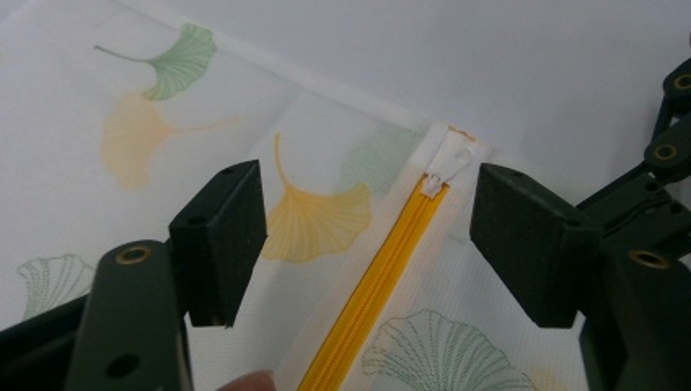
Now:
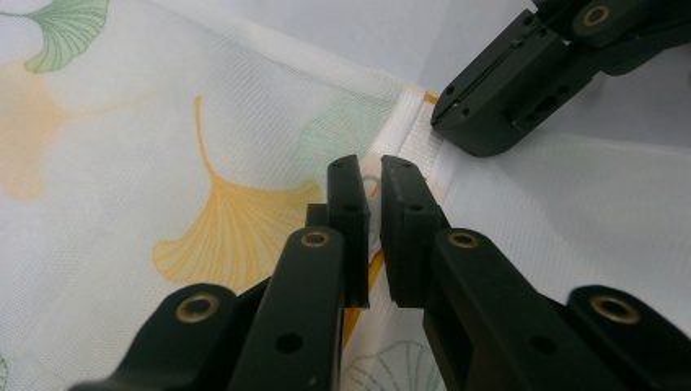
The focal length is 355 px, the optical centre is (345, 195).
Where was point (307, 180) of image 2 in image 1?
[352, 187]
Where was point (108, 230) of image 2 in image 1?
hidden
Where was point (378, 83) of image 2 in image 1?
[412, 120]
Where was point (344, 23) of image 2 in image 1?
[385, 76]
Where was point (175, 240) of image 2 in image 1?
hidden
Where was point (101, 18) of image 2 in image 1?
[203, 67]
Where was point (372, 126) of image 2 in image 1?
[407, 150]
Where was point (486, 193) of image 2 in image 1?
hidden
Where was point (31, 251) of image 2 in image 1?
[139, 229]
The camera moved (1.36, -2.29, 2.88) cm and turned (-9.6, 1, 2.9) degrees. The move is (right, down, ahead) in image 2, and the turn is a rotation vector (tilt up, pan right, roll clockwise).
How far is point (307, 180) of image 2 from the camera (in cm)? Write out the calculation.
Match in image 1: (352, 187)
Lens distortion: small
Corrected for the turn = (352, 187) rotated by (9.6, -1, -2.9) degrees = (344, 127)
Shift in y = 127 − 180 = -53 px
Pixels from centre = 127 − 195 = -68 px
Depth = (focal length × move down − pixels from centre × move ahead) ÷ shift = (355 × (-2.29) − (-68) × 2.88) ÷ (-53) = (-812.95 − (-195.84)) ÷ (-53) = -617.11 ÷ (-53) = 11.6 cm
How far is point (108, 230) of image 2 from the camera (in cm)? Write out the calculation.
Match in image 1: hidden, so can't triangulate
Depth by eye ≈ 10.9 cm
